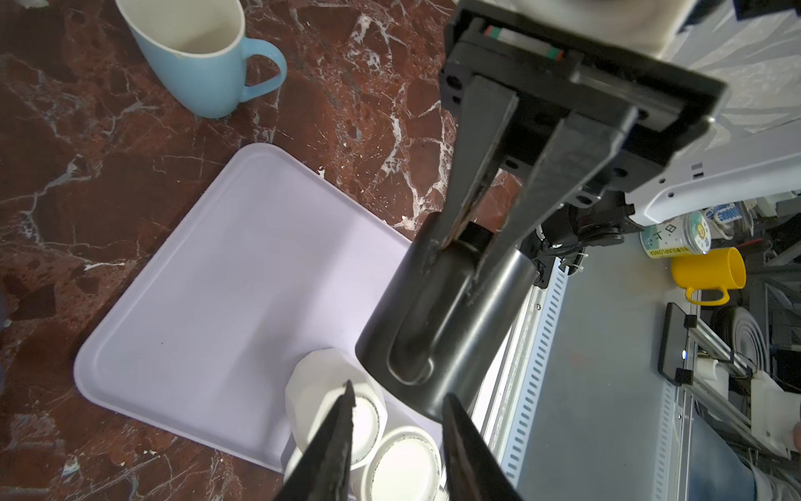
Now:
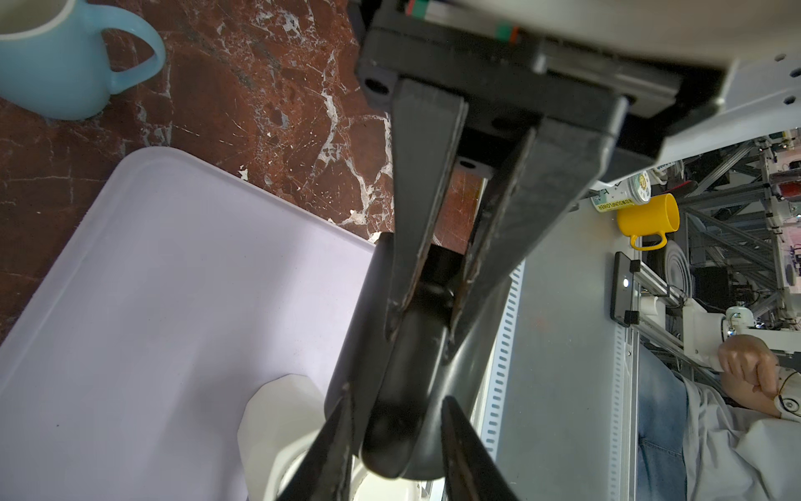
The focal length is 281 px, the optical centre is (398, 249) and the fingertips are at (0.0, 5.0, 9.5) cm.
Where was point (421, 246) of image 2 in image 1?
[465, 197]
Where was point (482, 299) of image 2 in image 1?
[507, 249]
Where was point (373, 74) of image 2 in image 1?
[453, 72]
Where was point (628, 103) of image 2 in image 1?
[638, 112]
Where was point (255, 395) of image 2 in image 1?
[304, 359]
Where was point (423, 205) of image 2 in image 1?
[472, 166]
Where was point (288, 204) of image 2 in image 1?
[353, 202]
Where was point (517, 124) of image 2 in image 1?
[553, 118]
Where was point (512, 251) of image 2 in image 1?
[536, 210]
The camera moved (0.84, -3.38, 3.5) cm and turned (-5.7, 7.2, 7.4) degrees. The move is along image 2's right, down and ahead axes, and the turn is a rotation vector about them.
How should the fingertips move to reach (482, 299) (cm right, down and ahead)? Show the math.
Match in image 1: (507, 249)
Lens distortion: small
Corrected for the turn = (507, 249) rotated by (5.7, -7.2, -7.4) degrees = (466, 210)
Parallax in y = 210 − 299 = -89 px
Pixels from centre = 210 − 249 = -39 px
Depth = (focal length × move down − pixels from centre × move ahead) ÷ parallax = (281 × (-3.38) − (-39) × 3.5) ÷ (-89) = (-949.78 − (-136.5)) ÷ (-89) = -813.28 ÷ (-89) = 9.1 cm
Right of the camera = (x − centre x) × depth ÷ focal length = (482 − 398) × 9.1 ÷ 281 = 2.7 cm
Down from the camera = (y − centre y) × depth ÷ focal length = (299 − 249) × 9.1 ÷ 281 = 1.6 cm
Offset = (right, down, depth) − fingertips = (2.7, 1.6, 9.1) − (0.0, 5.0, 9.5) = (2.7, -3.4, -0.4) cm
Between the fingers? no
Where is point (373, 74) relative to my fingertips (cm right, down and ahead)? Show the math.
Match in image 1: (453, 72)
Lens distortion: small, but non-square pixels can throw off triangulation
Estimated depth ≈ 8.1 cm
Right of the camera ≈ -0.7 cm
Down from the camera ≈ -4.7 cm
Offset = (right, down, depth) − fingertips = (-0.7, -4.7, 8.1) − (0.0, 5.0, 9.5) = (-0.7, -9.7, -1.4) cm
Between the fingers? no
